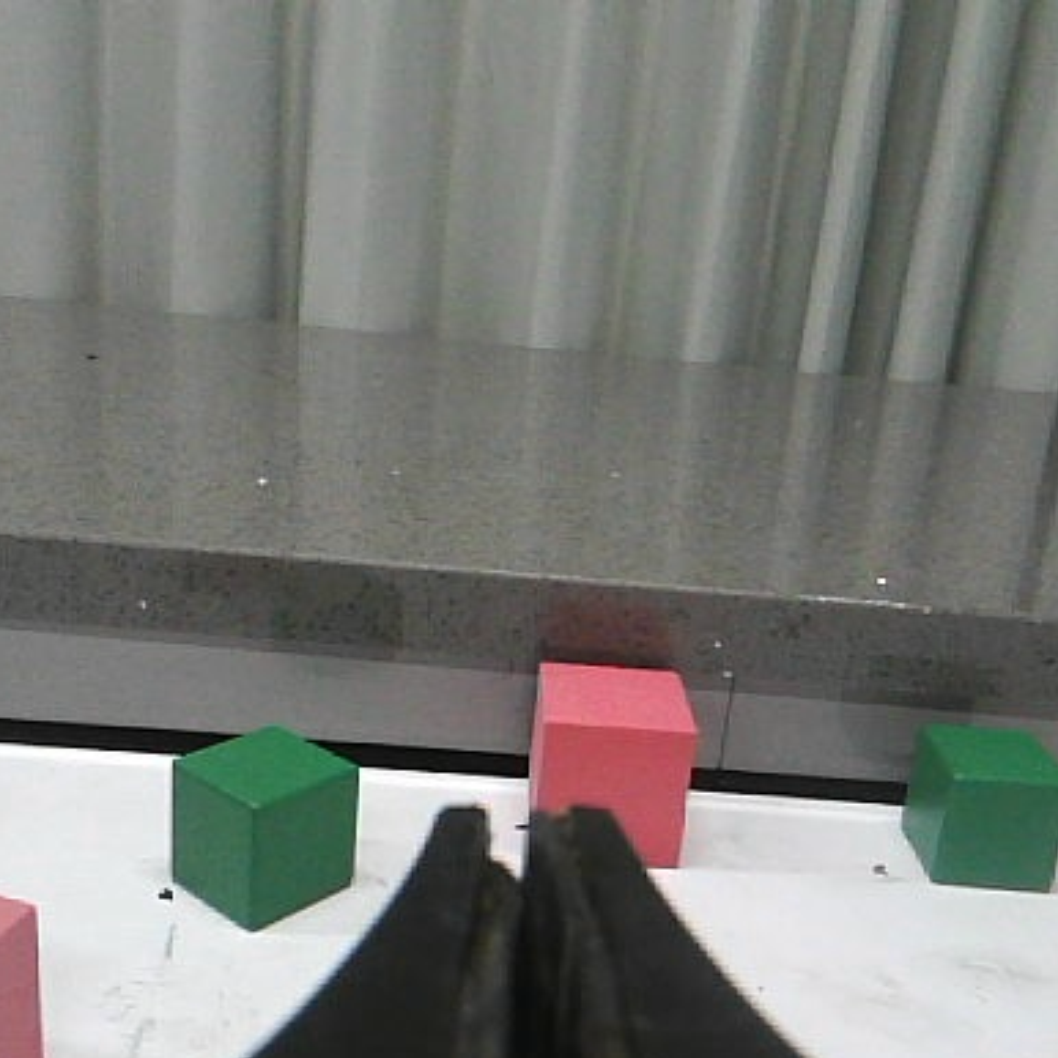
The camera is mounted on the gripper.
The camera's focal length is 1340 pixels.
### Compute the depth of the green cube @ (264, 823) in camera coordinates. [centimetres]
It's 45.8 centimetres away.

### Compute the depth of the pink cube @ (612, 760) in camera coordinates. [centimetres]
It's 51.6 centimetres away.

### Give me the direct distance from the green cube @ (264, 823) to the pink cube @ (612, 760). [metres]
That's roughly 0.135 metres.

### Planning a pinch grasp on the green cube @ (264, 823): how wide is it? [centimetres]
My estimate is 6.4 centimetres.

